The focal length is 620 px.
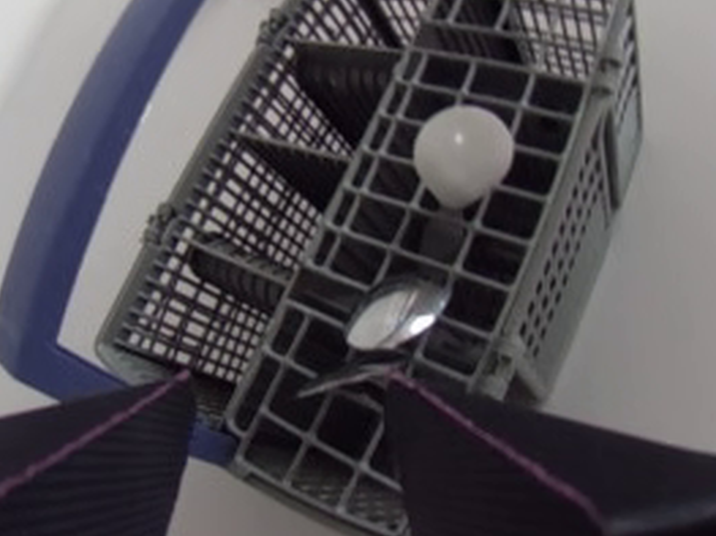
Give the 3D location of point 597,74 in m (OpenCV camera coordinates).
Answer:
(0.084, -0.065, 0.195)

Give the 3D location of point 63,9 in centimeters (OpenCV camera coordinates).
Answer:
(-34.6, -30.8, 62.9)

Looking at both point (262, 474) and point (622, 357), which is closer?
point (262, 474)

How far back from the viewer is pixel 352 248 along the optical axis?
0.213 m

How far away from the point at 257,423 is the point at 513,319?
8.9 centimetres

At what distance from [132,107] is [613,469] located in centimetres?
11.7

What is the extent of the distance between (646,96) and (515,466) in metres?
0.293

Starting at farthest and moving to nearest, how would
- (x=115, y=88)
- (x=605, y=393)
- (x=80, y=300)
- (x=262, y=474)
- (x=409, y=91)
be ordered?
(x=80, y=300), (x=605, y=393), (x=409, y=91), (x=262, y=474), (x=115, y=88)

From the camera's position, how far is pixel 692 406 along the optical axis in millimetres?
239

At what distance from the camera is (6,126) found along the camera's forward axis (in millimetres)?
578

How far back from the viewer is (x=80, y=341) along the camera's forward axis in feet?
1.329

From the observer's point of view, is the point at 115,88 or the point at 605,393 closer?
the point at 115,88

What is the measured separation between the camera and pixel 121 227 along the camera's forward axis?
1.406ft

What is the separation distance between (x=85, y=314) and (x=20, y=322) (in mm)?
304

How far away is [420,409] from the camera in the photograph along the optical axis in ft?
0.308

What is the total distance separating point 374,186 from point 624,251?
0.456 ft

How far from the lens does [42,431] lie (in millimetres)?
63

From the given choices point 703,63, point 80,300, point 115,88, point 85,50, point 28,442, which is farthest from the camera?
point 85,50

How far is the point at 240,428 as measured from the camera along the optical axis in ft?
0.660

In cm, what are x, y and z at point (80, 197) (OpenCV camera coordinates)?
(-6.2, -1.5, 12.7)

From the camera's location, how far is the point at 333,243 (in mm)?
212

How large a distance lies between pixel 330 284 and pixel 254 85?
108mm

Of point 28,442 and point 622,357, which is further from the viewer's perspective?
point 622,357
